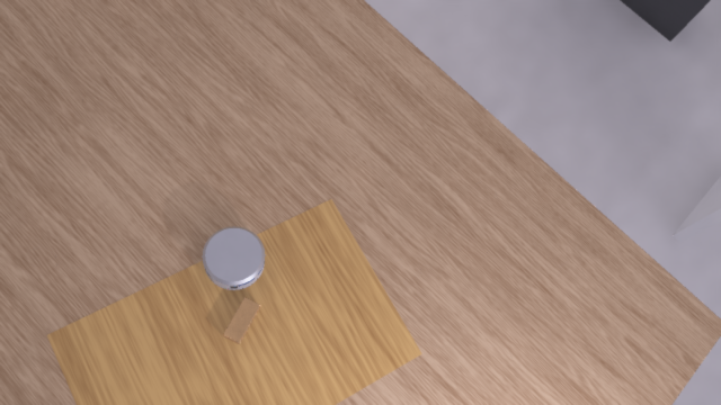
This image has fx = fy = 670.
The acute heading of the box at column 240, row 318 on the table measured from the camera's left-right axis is 65 deg.
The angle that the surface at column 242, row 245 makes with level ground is 0 deg.
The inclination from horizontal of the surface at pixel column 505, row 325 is 0 deg.
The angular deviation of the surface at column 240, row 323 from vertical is 89 deg.
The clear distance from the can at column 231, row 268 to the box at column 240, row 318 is 0.6 inches.
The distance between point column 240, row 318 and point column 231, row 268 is 2.7 inches.
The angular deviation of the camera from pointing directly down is 23 deg.
